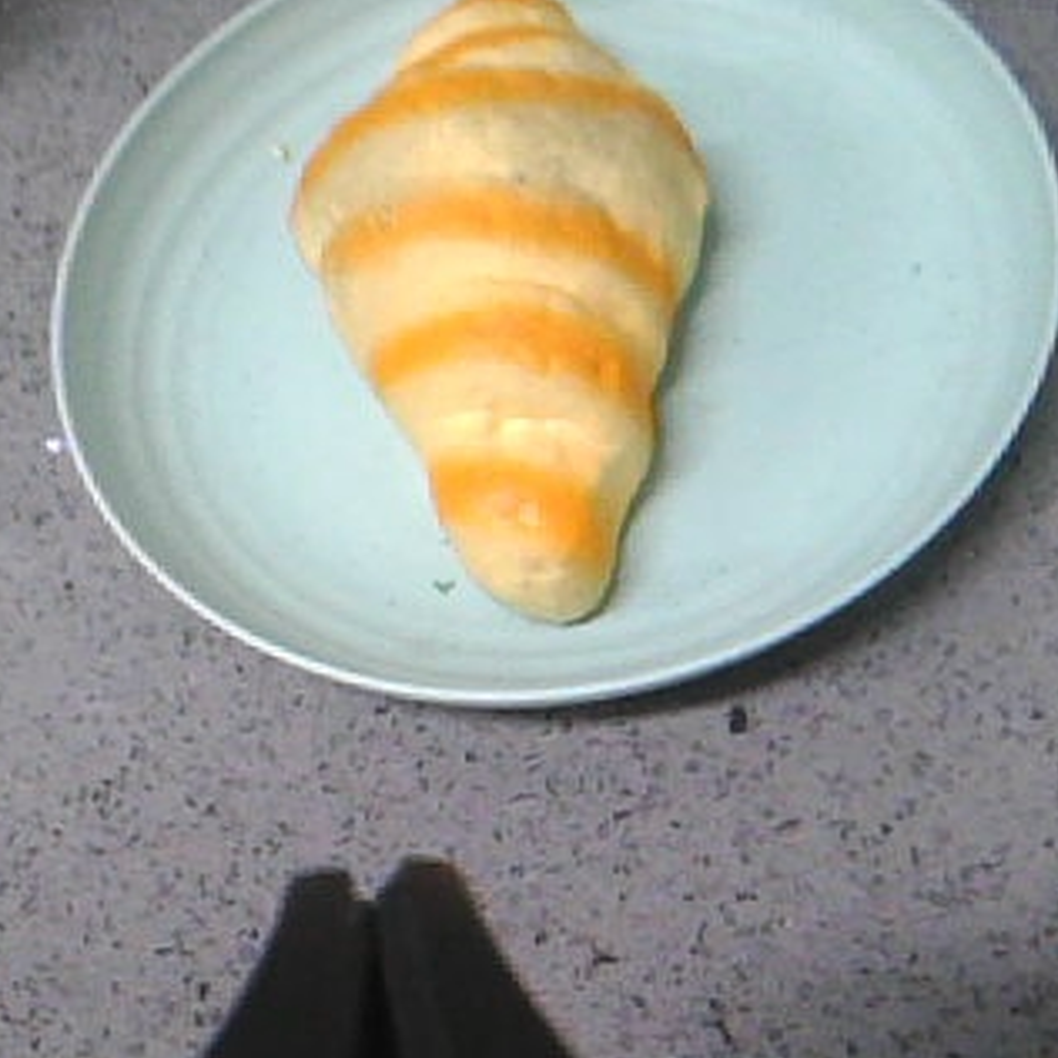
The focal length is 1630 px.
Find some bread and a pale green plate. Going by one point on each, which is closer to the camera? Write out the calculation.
Bread: pixel (507, 272), depth ≈ 30.7 cm
Pale green plate: pixel (888, 212), depth ≈ 34.2 cm
Compare the depths: 30.7 < 34.2
Closer to the camera: bread
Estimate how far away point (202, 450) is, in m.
0.35
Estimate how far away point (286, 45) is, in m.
0.38
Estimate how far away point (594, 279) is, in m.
0.31
